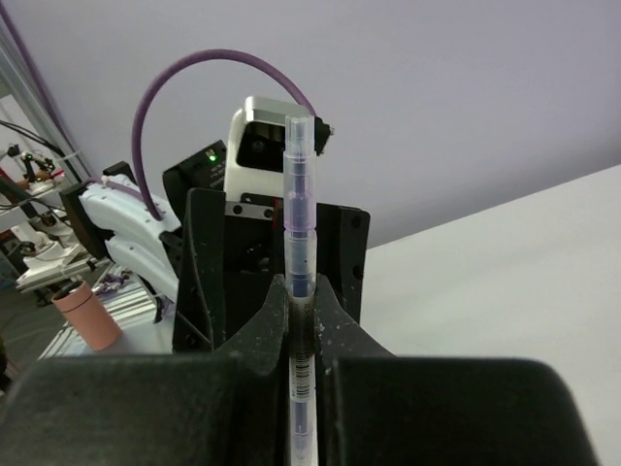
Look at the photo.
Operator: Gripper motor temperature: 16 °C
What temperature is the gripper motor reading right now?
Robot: The gripper motor is reading 16 °C.
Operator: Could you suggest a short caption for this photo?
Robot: A robot gripper holds a slim translucent stick upright in front of another robotic device.
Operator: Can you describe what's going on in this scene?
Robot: Two dark gripper fingers at the bottom of the view hold a slim, translucent, pen-like object upright. Behind it is a white and black robotic device with a purple cable looping over it, next to a white surface and a plain pale grey wall. On the left there is a pink cylindrical container, with more equipment in the background.
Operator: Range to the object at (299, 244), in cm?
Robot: Around 11.3 centimetres.
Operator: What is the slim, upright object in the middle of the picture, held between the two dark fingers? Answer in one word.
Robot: Pen
